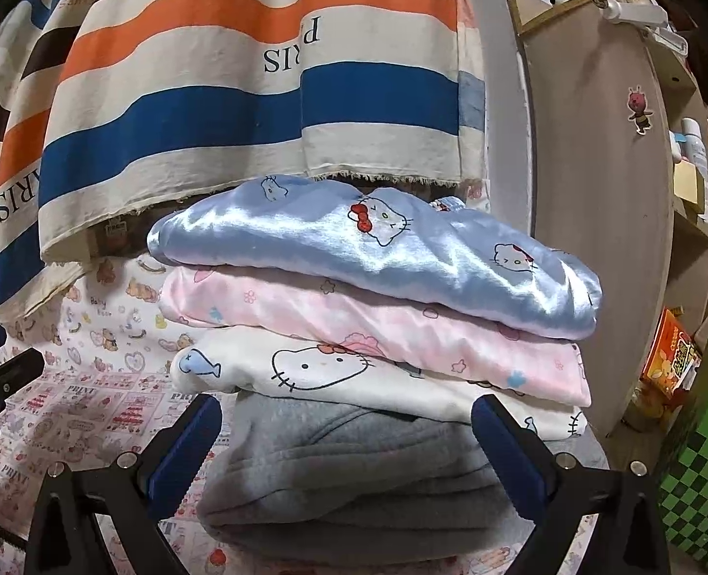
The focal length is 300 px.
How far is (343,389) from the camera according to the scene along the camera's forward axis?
0.146 metres

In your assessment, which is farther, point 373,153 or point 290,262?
point 373,153

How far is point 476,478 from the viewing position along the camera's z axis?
14.3 centimetres

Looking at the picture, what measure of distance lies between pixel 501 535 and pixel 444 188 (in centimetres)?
34.7

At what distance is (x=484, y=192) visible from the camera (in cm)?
44.8

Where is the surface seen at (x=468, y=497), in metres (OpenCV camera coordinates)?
(0.071, 0.126, 0.140)

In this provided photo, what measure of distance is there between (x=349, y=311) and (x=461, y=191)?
0.905 feet

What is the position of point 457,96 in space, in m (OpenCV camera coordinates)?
(0.106, -0.198, 0.250)

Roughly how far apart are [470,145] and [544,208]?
14.0cm

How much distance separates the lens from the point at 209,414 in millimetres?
88

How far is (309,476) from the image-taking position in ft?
0.403

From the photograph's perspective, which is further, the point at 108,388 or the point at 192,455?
the point at 108,388

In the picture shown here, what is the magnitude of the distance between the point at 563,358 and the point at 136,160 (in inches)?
14.51

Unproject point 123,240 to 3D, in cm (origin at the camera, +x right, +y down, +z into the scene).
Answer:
(-30.5, -6.9, 31.1)

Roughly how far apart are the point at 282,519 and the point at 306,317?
111 millimetres

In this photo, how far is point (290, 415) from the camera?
0.143 m

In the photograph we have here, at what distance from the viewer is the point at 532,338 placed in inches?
6.00

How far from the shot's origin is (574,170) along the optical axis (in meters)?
0.246

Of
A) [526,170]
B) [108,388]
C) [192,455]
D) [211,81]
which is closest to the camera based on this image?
[192,455]

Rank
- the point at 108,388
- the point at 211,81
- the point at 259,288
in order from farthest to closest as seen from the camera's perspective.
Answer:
1. the point at 108,388
2. the point at 211,81
3. the point at 259,288

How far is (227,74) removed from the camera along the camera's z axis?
0.762 ft

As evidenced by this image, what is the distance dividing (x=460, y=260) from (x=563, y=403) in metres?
0.124

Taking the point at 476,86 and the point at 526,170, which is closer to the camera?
the point at 476,86
